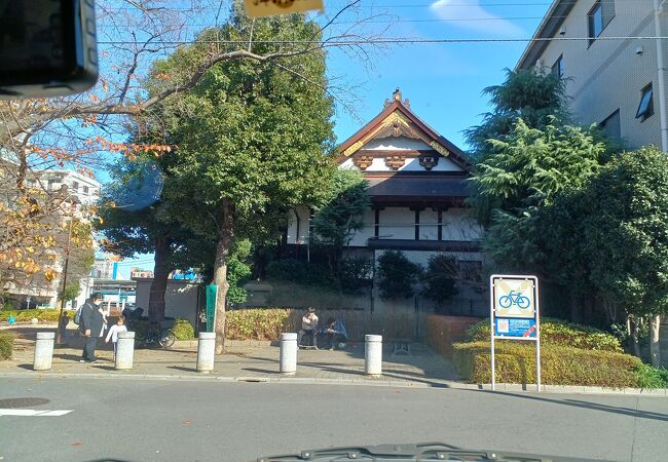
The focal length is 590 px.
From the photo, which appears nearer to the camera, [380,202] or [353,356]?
[353,356]

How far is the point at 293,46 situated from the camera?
15766 mm

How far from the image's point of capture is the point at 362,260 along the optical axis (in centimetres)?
2391

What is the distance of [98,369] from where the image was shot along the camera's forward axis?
1474 centimetres

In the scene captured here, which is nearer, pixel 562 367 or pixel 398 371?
pixel 562 367

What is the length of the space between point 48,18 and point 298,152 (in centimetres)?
1497

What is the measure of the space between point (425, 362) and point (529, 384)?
4.14 m

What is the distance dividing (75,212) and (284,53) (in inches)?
225

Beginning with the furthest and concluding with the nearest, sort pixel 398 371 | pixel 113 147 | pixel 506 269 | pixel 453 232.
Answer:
pixel 453 232
pixel 506 269
pixel 398 371
pixel 113 147

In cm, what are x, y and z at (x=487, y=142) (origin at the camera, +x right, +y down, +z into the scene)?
(463, -268, 1792)

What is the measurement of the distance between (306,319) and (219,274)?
3.16 metres

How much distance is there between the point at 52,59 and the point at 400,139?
24.3 m

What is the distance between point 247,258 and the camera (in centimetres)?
2481

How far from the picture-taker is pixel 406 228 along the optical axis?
2530cm

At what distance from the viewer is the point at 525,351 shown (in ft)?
40.7

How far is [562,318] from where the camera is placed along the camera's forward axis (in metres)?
16.5

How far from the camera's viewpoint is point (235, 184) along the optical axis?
16359mm

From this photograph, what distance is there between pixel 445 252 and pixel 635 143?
8222 millimetres

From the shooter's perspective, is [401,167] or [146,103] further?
[401,167]

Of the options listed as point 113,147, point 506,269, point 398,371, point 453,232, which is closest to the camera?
point 113,147

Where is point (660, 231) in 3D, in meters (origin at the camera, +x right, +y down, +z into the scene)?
(6.70, 0.01, 12.20)

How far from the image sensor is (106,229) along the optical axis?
25250mm

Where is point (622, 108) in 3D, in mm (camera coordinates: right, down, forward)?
(8812, -3754, 18172)
